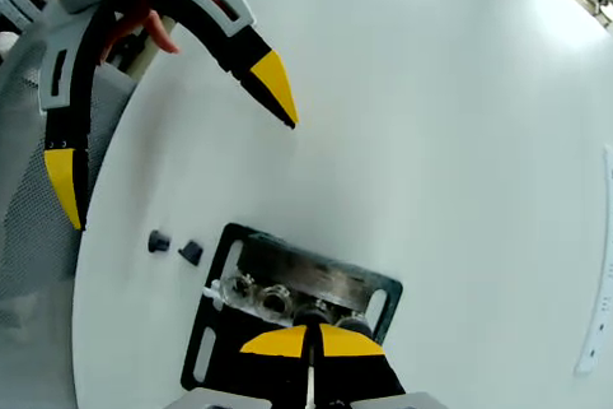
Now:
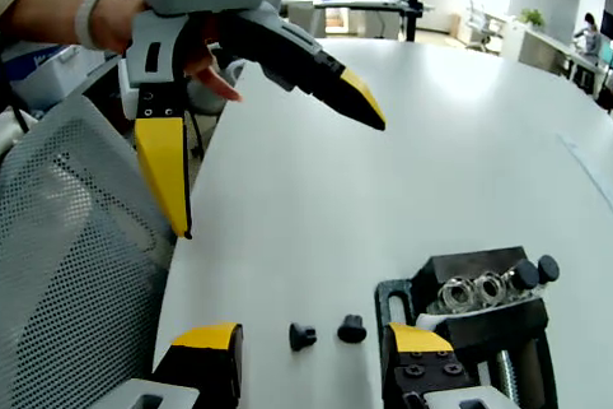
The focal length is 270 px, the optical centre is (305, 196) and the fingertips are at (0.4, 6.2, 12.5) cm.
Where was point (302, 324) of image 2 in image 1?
[162, 233]
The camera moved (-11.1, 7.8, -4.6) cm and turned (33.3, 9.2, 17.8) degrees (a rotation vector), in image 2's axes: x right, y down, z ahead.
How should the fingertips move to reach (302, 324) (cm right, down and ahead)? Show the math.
In image 1: (162, 233)
Lens distortion: too large to triangulate
Depth by eye: about 16.9 cm
Right of the camera: about -0.2 cm
Down from the camera: about 8.6 cm
Offset = (right, down, depth) - fingertips = (-0.2, 8.6, 16.9) - (0.4, 6.2, 12.5) = (-0.6, 2.4, 4.4) cm
Would the fingertips close on that exact spot? no
